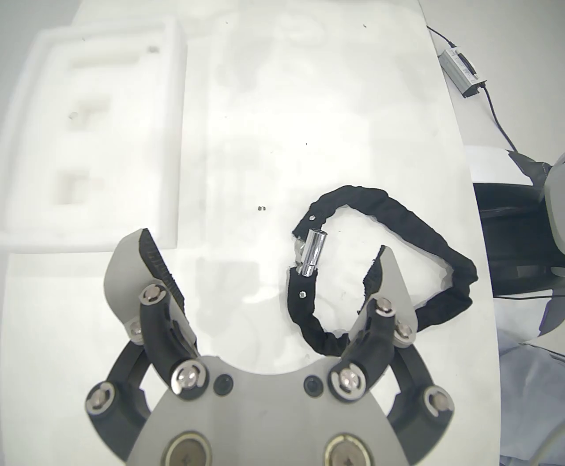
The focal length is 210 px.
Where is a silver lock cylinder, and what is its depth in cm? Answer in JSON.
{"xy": [311, 252], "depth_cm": 21.0}
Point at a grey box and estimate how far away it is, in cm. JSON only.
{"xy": [461, 73], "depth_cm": 100.5}
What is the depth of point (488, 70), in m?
1.101
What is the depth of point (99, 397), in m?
0.062
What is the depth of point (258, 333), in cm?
22.7
